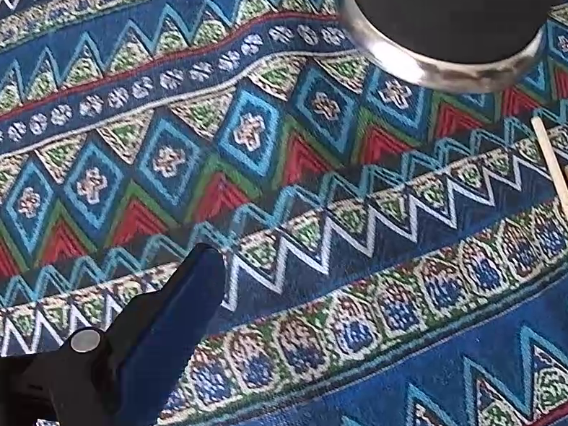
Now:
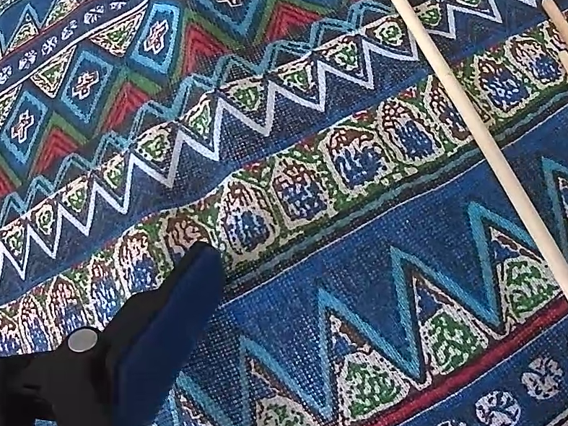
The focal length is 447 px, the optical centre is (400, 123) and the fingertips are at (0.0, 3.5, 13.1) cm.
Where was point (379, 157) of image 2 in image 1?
[460, 288]
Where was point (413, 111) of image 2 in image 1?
[487, 250]
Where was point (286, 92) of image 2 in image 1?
[383, 219]
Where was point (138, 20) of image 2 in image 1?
[225, 102]
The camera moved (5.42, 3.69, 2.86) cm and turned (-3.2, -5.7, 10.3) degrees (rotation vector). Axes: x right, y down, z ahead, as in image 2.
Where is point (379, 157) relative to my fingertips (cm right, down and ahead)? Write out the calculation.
Same point in image 1: (460, 288)
Lens distortion: small
With the camera's turn undone = (460, 288) rotated by (3.2, 5.7, -10.3) degrees = (531, 246)
Disparity in x = 531 - 379 = 152 px
Pixels from centre = 531 - 400 = 131 px
Depth = (focal length · move right - pixels from centre · move ahead) / disparity = (447 · 5.42 - 131 · 2.86) / 152 = (2422.74 - 374.66) / 152 = 2048.08 / 152 = 13.5 cm
Right of the camera = (x - centre x) · depth / focal length = (379 - 400) · 13.5 / 447 = -0.6 cm
Down from the camera = (y - centre y) · depth / focal length = (157 - 123) · 13.5 / 447 = 1.0 cm
Offset = (right, down, depth) - fingertips = (-0.6, 1.0, 13.5) - (0.0, 3.5, 13.1) = (-0.6, -2.5, 0.4) cm
Would the fingertips close on that exact spot? no
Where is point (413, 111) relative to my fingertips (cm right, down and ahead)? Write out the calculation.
Same point in image 1: (487, 250)
Lens distortion: small
With the camera's turn undone = (487, 250) rotated by (3.2, 5.7, -10.3) degrees = (552, 205)
Disparity in x = 552 - 413 = 139 px
Pixels from centre = 552 - 400 = 152 px
Depth = (focal length · move right - pixels from centre · move ahead) / disparity = (447 · 5.42 - 152 · 2.86) / 139 = (2422.74 - 434.72) / 139 = 1988.02 / 139 = 14.3 cm
Right of the camera = (x - centre x) · depth / focal length = (413 - 400) · 14.3 / 447 = 0.4 cm
Down from the camera = (y - centre y) · depth / focal length = (111 - 123) · 14.3 / 447 = -0.4 cm
Offset = (right, down, depth) - fingertips = (0.4, -0.4, 14.3) - (0.0, 3.5, 13.1) = (0.4, -3.9, 1.2) cm
Would the fingertips close on that exact spot? no
